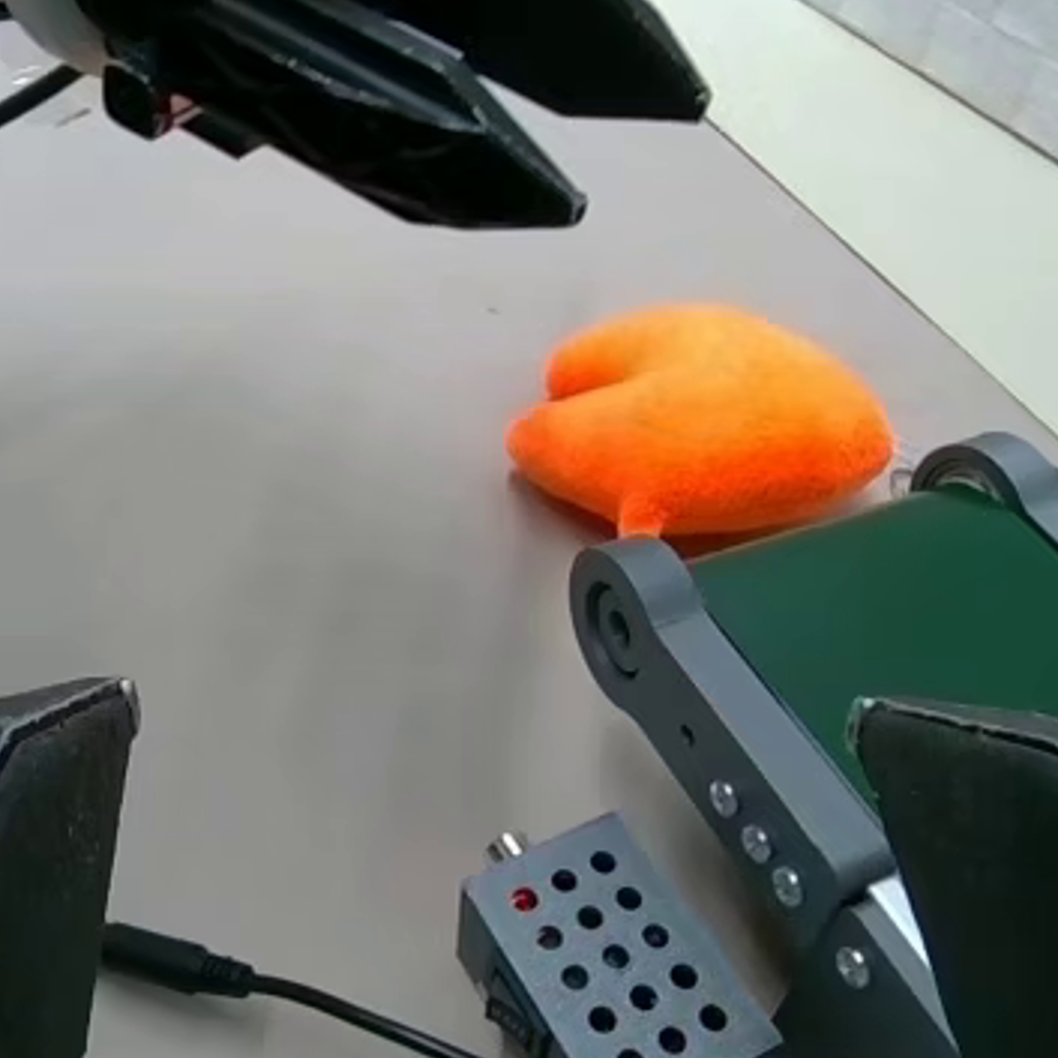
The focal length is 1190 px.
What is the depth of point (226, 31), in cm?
21.2
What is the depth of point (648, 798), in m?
0.285
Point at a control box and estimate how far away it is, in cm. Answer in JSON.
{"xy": [627, 978], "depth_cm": 22.5}
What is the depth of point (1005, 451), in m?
0.278
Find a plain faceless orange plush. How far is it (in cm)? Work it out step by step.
Pixel: (708, 421)
Opposite edges: (517, 419), (888, 419)
Size in the image = 888 - 517 = 371 px
True size ≈ 10.3 cm
Distance = focal length × true size / size in the image = 1190 × 10.3 / 371 = 33.0 cm
